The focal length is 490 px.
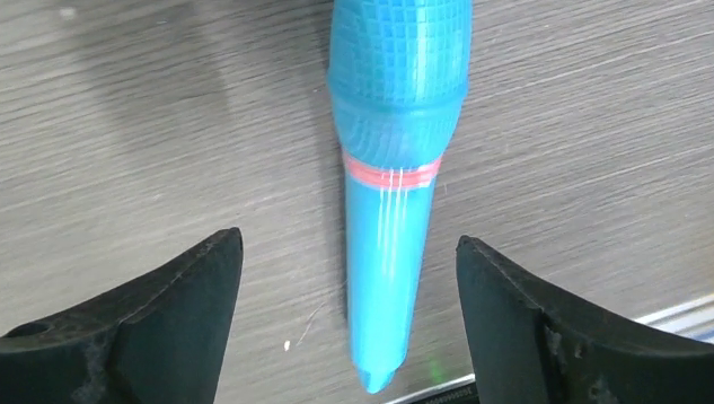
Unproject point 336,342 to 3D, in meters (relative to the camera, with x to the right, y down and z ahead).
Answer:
(-0.012, 0.081, 0.283)

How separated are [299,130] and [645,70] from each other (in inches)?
6.14

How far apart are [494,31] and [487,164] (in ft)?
0.21

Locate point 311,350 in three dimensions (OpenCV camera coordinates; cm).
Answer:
(-2.6, 8.5, 28.2)

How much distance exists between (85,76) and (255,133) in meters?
0.06

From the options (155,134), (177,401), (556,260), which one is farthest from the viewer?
(556,260)

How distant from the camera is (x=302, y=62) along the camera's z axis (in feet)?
0.56

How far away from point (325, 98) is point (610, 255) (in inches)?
8.57

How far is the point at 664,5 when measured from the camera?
195mm

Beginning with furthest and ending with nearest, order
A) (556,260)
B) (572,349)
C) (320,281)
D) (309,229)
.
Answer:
1. (556,260)
2. (320,281)
3. (309,229)
4. (572,349)

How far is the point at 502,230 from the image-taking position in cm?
25.8

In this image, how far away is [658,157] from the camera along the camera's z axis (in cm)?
25.3

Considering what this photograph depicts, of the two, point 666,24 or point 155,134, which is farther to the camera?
point 666,24

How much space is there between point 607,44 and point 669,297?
24.0 cm

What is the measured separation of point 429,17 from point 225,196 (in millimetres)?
112

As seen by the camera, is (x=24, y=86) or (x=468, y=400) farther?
(x=468, y=400)

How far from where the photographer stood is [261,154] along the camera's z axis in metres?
0.19

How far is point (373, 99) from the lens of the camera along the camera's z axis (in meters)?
0.14

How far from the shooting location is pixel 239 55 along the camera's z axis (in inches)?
6.45

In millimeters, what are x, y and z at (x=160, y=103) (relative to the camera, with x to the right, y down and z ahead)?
(-68, -34, 167)

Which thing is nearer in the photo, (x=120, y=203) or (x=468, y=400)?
(x=120, y=203)

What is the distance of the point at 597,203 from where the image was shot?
10.42 inches

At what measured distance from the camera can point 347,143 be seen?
16.1 centimetres
